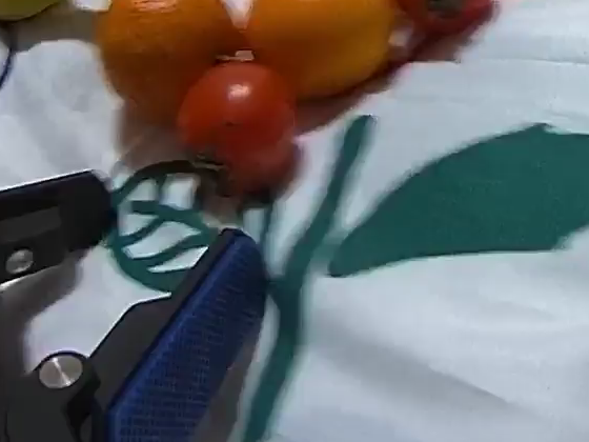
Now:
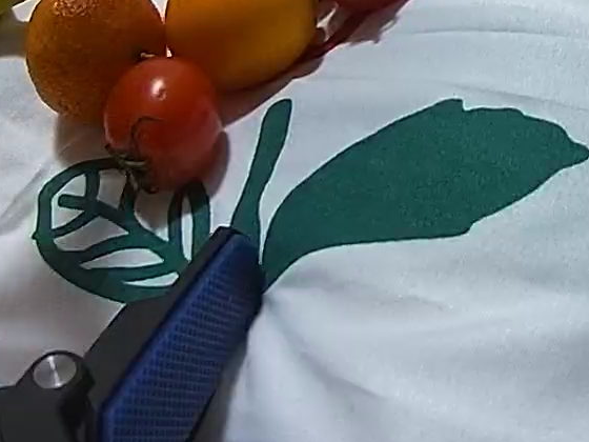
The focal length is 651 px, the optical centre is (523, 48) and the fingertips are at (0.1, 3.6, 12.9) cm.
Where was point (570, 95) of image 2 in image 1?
out of view
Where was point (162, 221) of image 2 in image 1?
[232, 225]
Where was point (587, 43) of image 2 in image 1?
out of view
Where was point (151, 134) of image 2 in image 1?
[230, 139]
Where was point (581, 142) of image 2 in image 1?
out of view
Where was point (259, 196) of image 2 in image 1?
[337, 205]
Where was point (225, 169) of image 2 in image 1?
[300, 178]
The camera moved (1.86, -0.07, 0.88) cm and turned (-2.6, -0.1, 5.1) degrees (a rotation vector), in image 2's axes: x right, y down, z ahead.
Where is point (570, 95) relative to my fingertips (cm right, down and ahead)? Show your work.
Match in image 1: out of view, so can't triangulate
Depth ~ 12.2 cm
Right of the camera = (x - centre x) * depth / focal length = (570 - 523) * 12.2 / 651 = 0.9 cm
Down from the camera = (y - centre y) * depth / focal length = (95 - 48) * 12.2 / 651 = 0.9 cm
From the fingertips = (right, down, depth) - fingertips = (0.9, 0.9, 12.2) - (0.1, 3.6, 12.9) = (0.8, -2.7, -0.7) cm
If I closed now, would that point be between the fingertips? no
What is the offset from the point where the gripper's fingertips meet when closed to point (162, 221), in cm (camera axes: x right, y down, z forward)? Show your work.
Match in image 1: (232, 225)
Lens distortion: too large to triangulate
Depth ~ 12.5 cm
Right of the camera ~ -8.0 cm
Down from the camera ~ 3.9 cm
From the fingertips = (right, down, depth) - fingertips = (-8.0, 3.9, 12.5) - (0.1, 3.6, 12.9) = (-8.1, 0.3, -0.4) cm
If I closed now, would that point be between the fingertips? no
